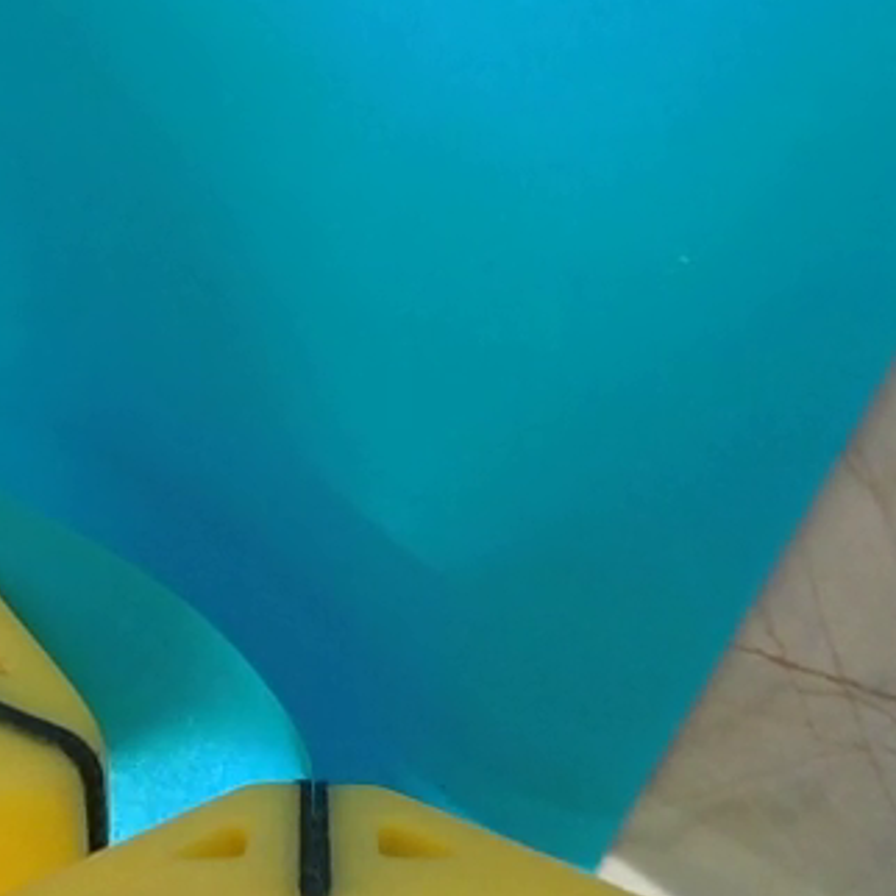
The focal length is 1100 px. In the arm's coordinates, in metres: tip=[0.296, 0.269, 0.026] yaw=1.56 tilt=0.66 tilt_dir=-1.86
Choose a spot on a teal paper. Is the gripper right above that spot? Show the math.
Teal paper: at (463, 171)
Where the gripper would land: (407, 763)
Offset right in the picture ~ 0.004 m
Offset up in the picture ~ 0.055 m
Picture right, in the arm's axes = (cos(yaw), sin(yaw)) = (cos(1.56), sin(1.56)) = (0.011, 1.000)
Picture up, in the arm's axes = (-sin(yaw), cos(yaw)) = (-1.000, 0.011)
Move = offset right * picture right + offset up * picture up = 0.004 * (0.011, 1.000) + 0.055 * (-1.000, 0.011) = (-0.055, 0.005) m
Target = tip + move = (0.296, 0.269) + (-0.055, 0.005) = (0.241, 0.274) m
Distance to move = sqrt((-0.055)**2 + 0.005**2) = 0.055 m
Lined up (within 0.02 m)? 0.055 >= 0.02, so no
